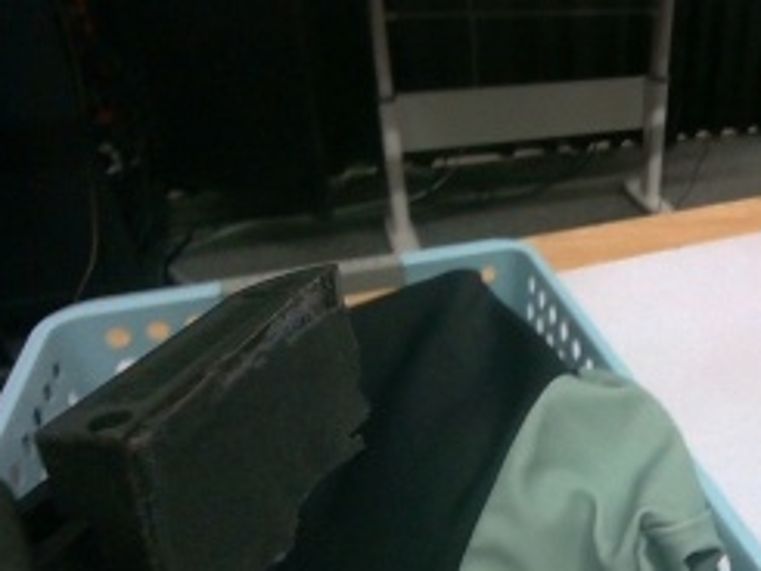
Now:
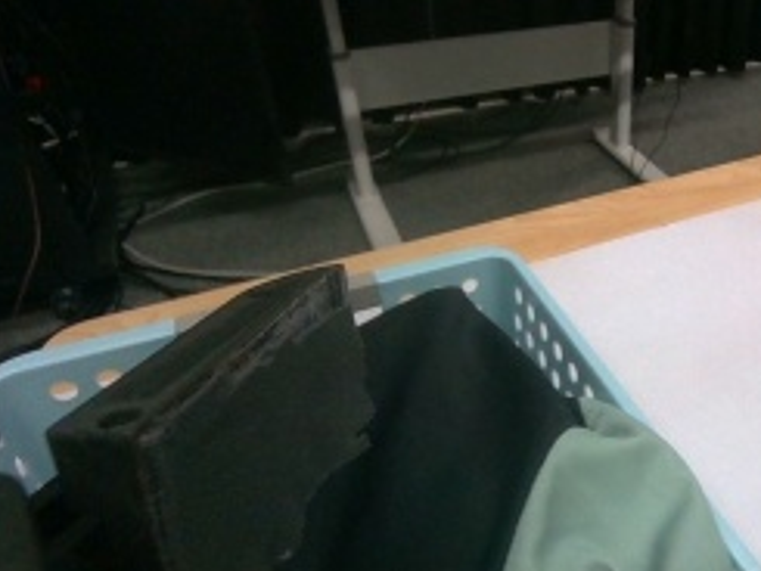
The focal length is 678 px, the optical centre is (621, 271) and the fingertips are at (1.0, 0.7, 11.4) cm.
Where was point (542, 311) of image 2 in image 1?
[552, 297]
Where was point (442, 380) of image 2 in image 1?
[453, 339]
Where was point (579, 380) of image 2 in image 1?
[581, 354]
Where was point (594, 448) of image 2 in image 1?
[585, 393]
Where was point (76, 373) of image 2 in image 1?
[130, 323]
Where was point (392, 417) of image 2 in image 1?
[404, 368]
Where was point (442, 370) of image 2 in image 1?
[454, 331]
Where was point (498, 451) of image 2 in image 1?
[498, 394]
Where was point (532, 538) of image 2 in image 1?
[522, 461]
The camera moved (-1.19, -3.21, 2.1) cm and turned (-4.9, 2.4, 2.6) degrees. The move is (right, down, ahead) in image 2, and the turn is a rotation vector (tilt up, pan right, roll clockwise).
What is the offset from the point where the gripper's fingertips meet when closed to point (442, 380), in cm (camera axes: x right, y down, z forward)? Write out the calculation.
In image 1: (453, 339)
Lens distortion: small
Without the rotation = (453, 339) rotated by (4.9, -2.4, -2.6) degrees = (425, 289)
Disparity in y = 289 - 380 = -91 px
Pixels from centre = 289 - 271 = 18 px
Depth = (focal length * move down - pixels from centre * move ahead) / disparity = (678 * (-3.21) - 18 * 2.1) / (-91) = (-2176.38 - 37.8) / (-91) = -2214.18 / (-91) = 24.3 cm
Right of the camera = (x - centre x) * depth / focal length = (442 - 621) * 24.3 / 678 = -6.4 cm
Down from the camera = (y - centre y) * depth / focal length = (380 - 271) * 24.3 / 678 = 3.9 cm
From the fingertips = (right, down, depth) - fingertips = (-6.4, 3.9, 24.3) - (1.0, 0.7, 11.4) = (-7.4, 3.2, 12.9) cm
Between the fingers? no
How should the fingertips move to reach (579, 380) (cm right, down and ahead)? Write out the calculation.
In image 1: (581, 354)
Lens distortion: small
Without the rotation = (581, 354) rotated by (4.9, -2.4, -2.6) degrees = (555, 298)
Disparity in y = 298 - 380 = -82 px
Pixels from centre = 298 - 271 = 27 px
Depth = (focal length * move down - pixels from centre * move ahead) / disparity = (678 * (-3.21) - 27 * 2.1) / (-82) = (-2176.38 - 56.7) / (-82) = -2233.08 / (-82) = 27.2 cm
Right of the camera = (x - centre x) * depth / focal length = (579 - 621) * 27.2 / 678 = -1.7 cm
Down from the camera = (y - centre y) * depth / focal length = (380 - 271) * 27.2 / 678 = 4.4 cm
From the fingertips = (right, down, depth) - fingertips = (-1.7, 4.4, 27.2) - (1.0, 0.7, 11.4) = (-2.7, 3.7, 15.8) cm
Between the fingers? no
